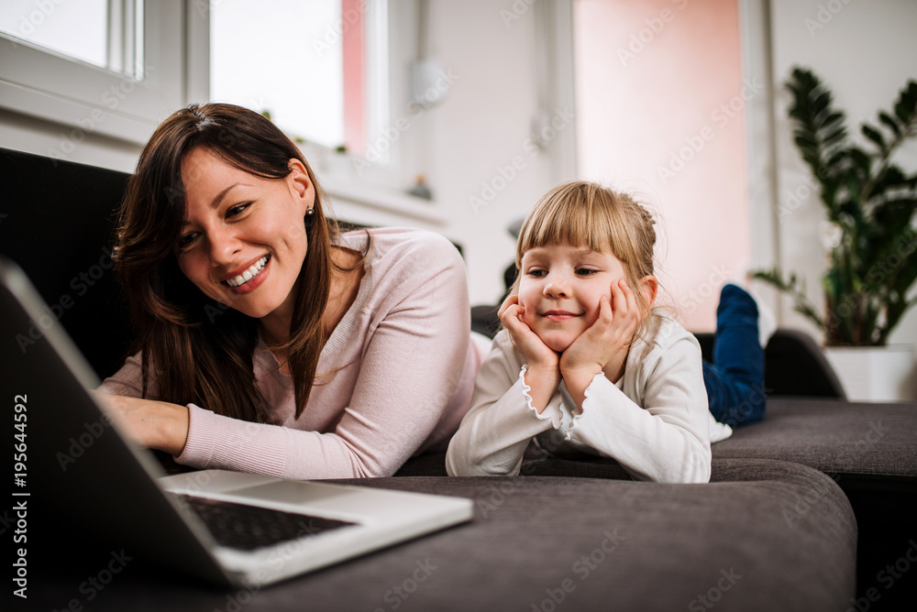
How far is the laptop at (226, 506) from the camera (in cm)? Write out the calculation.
Edge pixels: (0, 272), (472, 518)
Physical span ≈ 33.0 cm
Apparent span = √((472 − 0)² + (518 − 272)²) = 532 px
Focal length ≈ 640 px
Distance = focal length × physical span ÷ apparent span = 640 × 33.0 ÷ 532 = 39.7 cm
